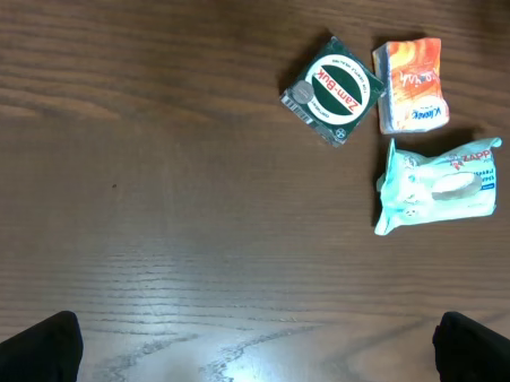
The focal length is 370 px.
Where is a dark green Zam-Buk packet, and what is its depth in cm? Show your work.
Pixel: (334, 94)
Opposite edges: (307, 125), (361, 63)
Span in pixels = √((361 - 307)² + (125 - 63)²) = 82 px
Physical span ≈ 6.6 cm
Distance = focal length × physical span / span in pixels = 370 × 6.6 / 82 = 29.8 cm
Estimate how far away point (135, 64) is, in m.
0.29
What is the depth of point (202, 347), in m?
0.32
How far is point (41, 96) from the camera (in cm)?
28.5
